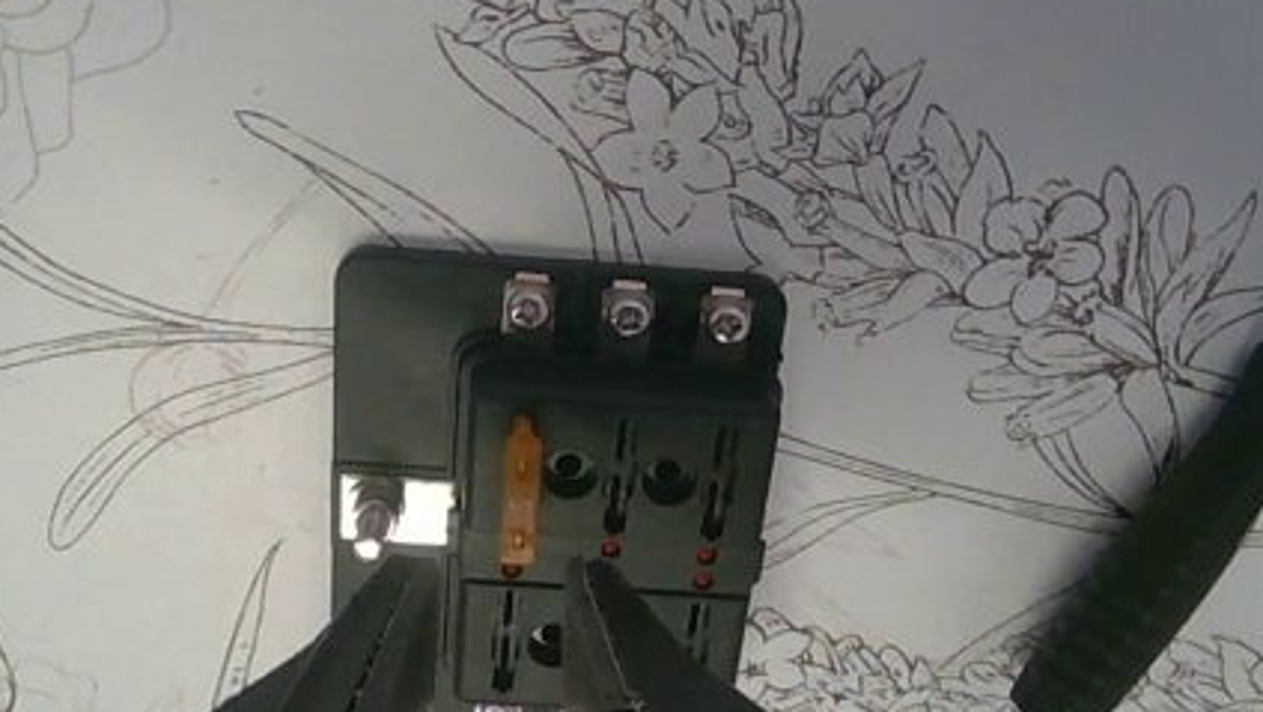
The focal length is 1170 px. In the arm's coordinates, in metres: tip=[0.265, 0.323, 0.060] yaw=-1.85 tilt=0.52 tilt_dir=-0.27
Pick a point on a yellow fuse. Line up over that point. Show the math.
Yellow fuse: pixel (522, 445)
Going straight down, the gripper lands at: (481, 484)
Error right in the image ≈ 0.006 m
Error up in the image ≈ 0.007 m
Image right, in the arm's axes = (cos(yaw), sin(yaw)) = (cos(-1.85), sin(-1.85)) = (-0.276, -0.961)
Image up, in the arm's axes = (-sin(yaw), cos(yaw)) = (0.961, -0.276)
Move = error right × image right + error up × image up = 0.006 × (-0.276, -0.961) + 0.007 × (0.961, -0.276) = (0.005, -0.008) m
Goal = tip + move = (0.265, 0.323) + (0.005, -0.008) = (0.270, 0.315) m
Length of the move = √(0.005² + (-0.008)²) = 0.009 m
Lined up already (within 0.02 m)? 0.009 < 0.02, so yes
